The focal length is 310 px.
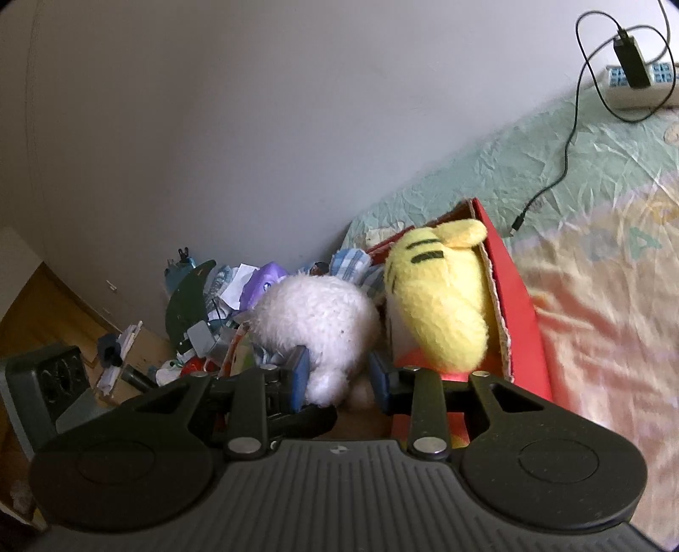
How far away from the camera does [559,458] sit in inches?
1.74

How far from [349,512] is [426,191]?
541 mm

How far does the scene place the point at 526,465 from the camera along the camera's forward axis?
4.5 cm

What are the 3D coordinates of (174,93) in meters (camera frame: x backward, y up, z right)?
(-0.566, 0.437, -0.362)

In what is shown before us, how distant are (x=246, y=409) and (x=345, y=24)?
0.57 meters

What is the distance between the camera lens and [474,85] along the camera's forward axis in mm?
422

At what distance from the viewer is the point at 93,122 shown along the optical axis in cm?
66.5

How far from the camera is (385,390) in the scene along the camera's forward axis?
0.327ft

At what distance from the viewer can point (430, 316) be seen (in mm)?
131

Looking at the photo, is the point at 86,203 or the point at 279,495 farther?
the point at 86,203

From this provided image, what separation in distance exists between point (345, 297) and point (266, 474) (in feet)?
0.37

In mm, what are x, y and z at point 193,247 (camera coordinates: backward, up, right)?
(-940, 116, -442)

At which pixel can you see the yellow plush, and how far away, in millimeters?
[441, 297], 131 millimeters

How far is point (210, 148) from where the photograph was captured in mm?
663

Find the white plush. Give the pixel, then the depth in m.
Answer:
(314, 314), 0.150 m

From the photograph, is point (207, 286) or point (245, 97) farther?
point (207, 286)

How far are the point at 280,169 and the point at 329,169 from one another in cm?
11.2

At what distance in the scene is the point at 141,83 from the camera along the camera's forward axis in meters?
0.55

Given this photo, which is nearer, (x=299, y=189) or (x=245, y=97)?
(x=245, y=97)
